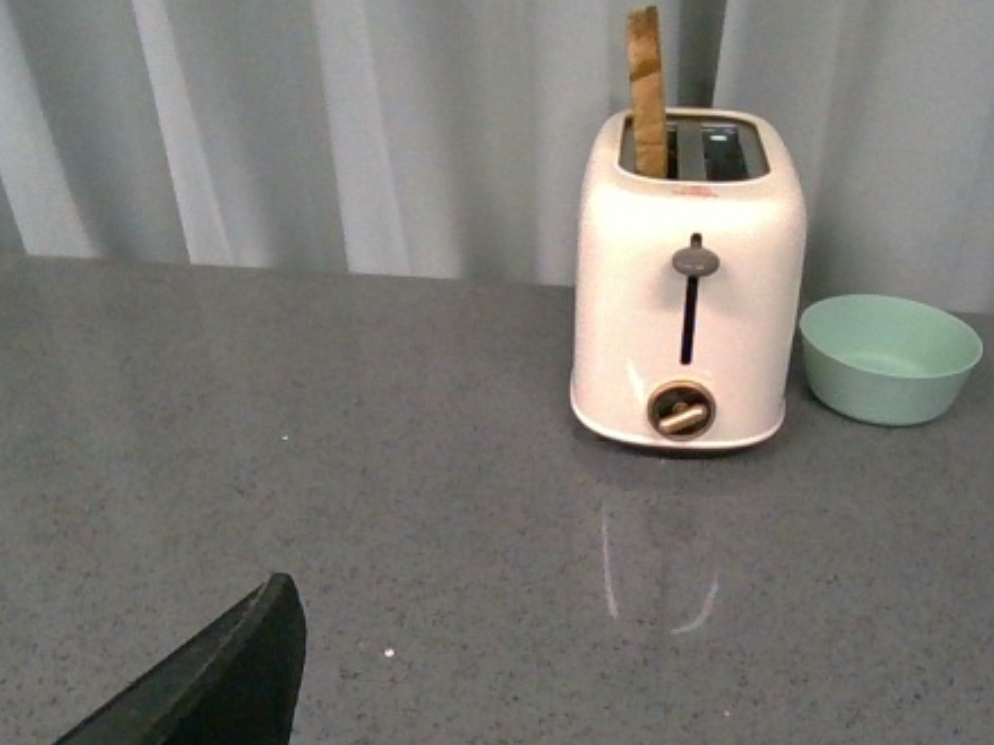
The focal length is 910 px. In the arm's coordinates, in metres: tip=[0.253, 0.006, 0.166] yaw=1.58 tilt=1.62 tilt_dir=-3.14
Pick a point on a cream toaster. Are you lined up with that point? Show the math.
Cream toaster: pixel (689, 268)
Going straight down, the gripper lands: below the picture
Error right in the picture: about 0.055 m
Error up in the picture: about 0.370 m
Picture right, in the arm's axes = (cos(yaw), sin(yaw)) = (cos(1.58), sin(1.58)) = (-0.009, 1.000)
Picture up, in the arm's axes = (-sin(yaw), cos(yaw)) = (-1.000, -0.009)
Move = error right * picture right + error up * picture up = 0.055 * (-0.009, 1.000) + 0.370 * (-1.000, -0.009) = (-0.370, 0.052) m
Target = tip + move = (0.253, 0.006) + (-0.370, 0.052) = (-0.117, 0.058) m
Distance to move = sqrt((-0.370)^2 + 0.052^2) = 0.374 m
Lined up (within 0.02 m)? 0.374 >= 0.02, so no
